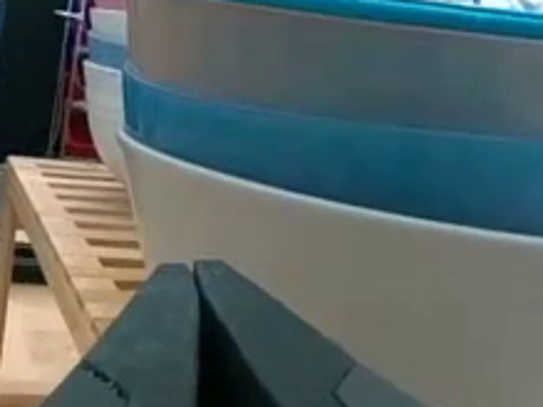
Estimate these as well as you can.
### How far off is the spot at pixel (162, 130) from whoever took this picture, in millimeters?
Close to 191 millimeters.

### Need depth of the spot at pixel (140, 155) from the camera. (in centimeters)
19.8 centimeters or so.

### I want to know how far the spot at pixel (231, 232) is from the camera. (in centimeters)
That's 18.0 centimeters.

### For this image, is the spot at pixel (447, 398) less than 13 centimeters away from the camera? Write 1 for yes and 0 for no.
0

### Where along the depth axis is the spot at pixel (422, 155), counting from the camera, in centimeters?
16.8 centimeters from the camera.

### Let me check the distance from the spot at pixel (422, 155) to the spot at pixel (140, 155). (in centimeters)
About 6.9 centimeters, straight-line.

